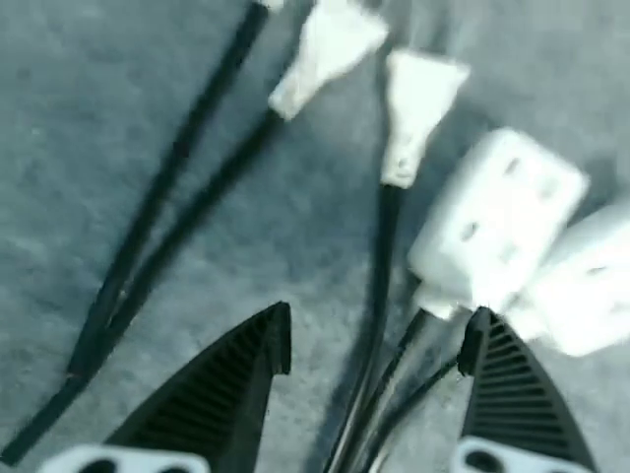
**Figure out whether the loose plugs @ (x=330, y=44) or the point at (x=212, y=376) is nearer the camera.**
I'd say the point at (x=212, y=376).

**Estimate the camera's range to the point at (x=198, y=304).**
About 0.144 meters from the camera.

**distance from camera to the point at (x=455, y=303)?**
The depth is 0.131 meters.

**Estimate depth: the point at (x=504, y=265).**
Around 0.123 meters.

